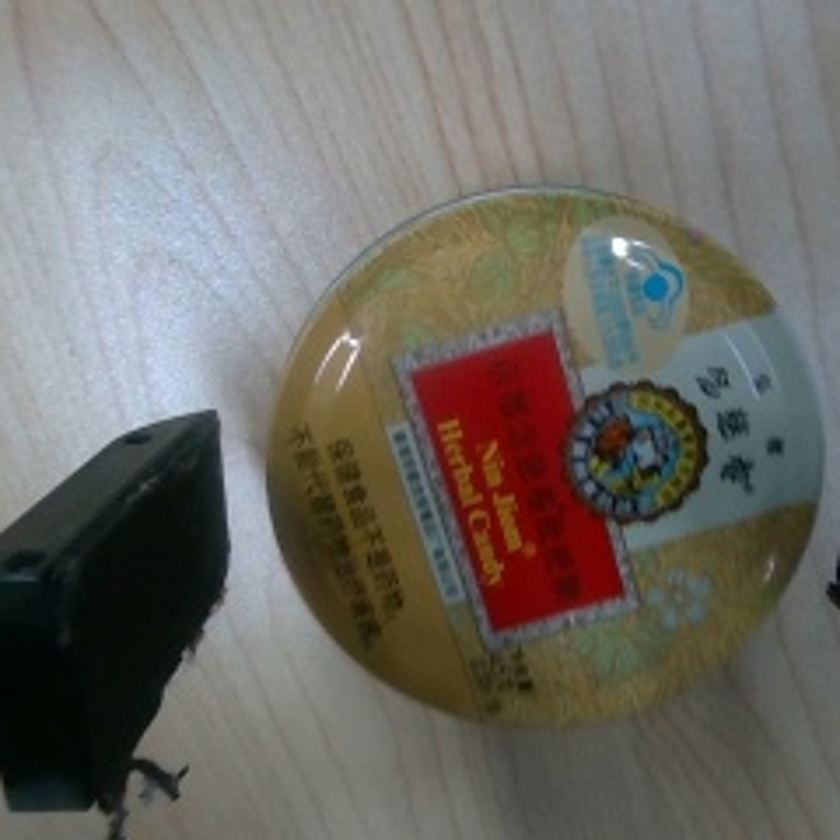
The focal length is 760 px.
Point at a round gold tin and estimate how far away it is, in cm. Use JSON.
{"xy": [551, 456], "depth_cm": 9.5}
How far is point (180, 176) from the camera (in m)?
0.109
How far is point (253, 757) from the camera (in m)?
0.130
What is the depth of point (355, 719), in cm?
12.9
